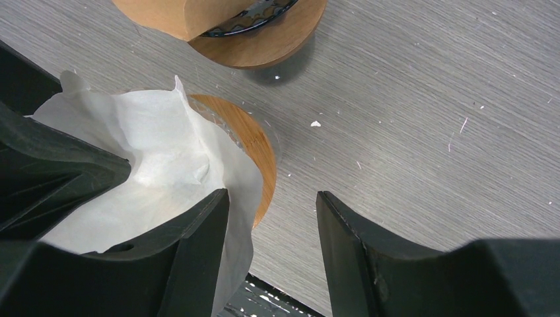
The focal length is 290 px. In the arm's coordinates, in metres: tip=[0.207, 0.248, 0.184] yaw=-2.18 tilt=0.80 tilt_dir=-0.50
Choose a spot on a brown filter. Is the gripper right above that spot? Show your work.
Brown filter: at (183, 18)
Going straight down, the gripper lands at: (276, 187)
Offset right in the image ≈ -0.025 m
Offset up in the image ≈ 0.073 m
Image right, in the arm's axes = (cos(yaw), sin(yaw)) = (cos(-2.18), sin(-2.18)) = (-0.572, -0.820)
Image up, in the arm's axes = (-sin(yaw), cos(yaw)) = (0.820, -0.572)
Move = offset right * image right + offset up * image up = -0.025 * (-0.572, -0.820) + 0.073 * (0.820, -0.572) = (0.074, -0.021) m
Goal = tip + move = (0.207, 0.248) + (0.074, -0.021) = (0.281, 0.227) m
Length of the move = sqrt(0.074^2 + (-0.021)^2) = 0.077 m
Lined up (within 0.02 m)? 0.077 >= 0.02, so no
